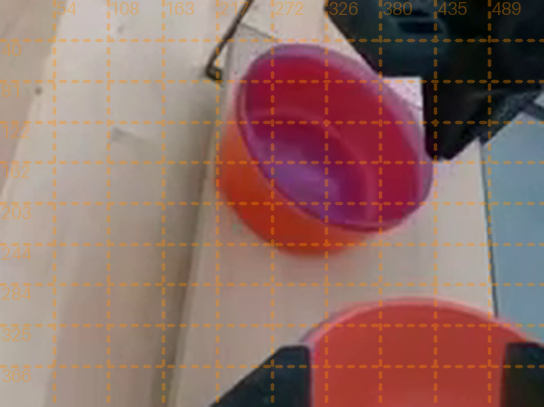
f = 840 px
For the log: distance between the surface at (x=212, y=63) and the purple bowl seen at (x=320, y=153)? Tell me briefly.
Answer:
It's about 4.7 in.
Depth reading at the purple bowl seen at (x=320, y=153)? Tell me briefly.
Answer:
Estimated at 19.7 in.
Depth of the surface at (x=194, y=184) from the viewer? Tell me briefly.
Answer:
The depth is 20.2 in.
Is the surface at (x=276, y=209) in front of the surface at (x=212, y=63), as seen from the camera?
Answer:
Yes
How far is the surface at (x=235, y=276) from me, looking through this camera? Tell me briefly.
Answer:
It's roughly 17.4 in from the lens.
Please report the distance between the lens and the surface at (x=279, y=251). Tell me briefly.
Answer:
About 18.2 in from the camera.
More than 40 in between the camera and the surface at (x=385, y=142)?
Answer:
No
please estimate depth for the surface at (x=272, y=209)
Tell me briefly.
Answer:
17.3 in, roughly.
